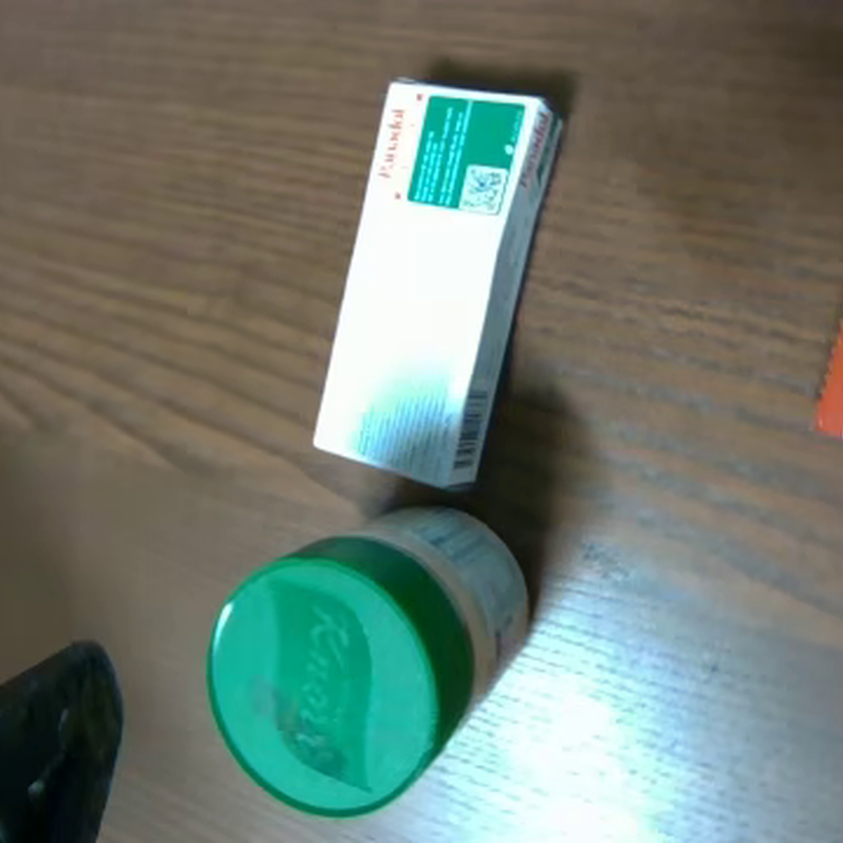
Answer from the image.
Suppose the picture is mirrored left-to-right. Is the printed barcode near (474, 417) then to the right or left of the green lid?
Left
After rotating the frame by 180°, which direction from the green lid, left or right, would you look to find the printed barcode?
Left
